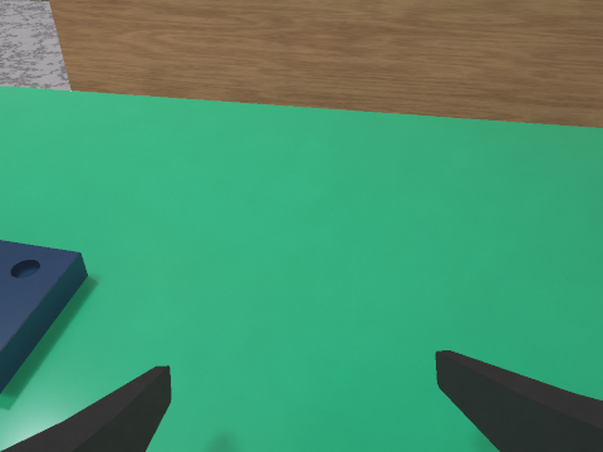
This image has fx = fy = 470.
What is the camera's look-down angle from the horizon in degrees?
37

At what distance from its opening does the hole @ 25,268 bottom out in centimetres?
0.5

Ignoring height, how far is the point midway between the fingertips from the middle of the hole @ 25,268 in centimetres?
15.1

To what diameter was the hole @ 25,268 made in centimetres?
1.4

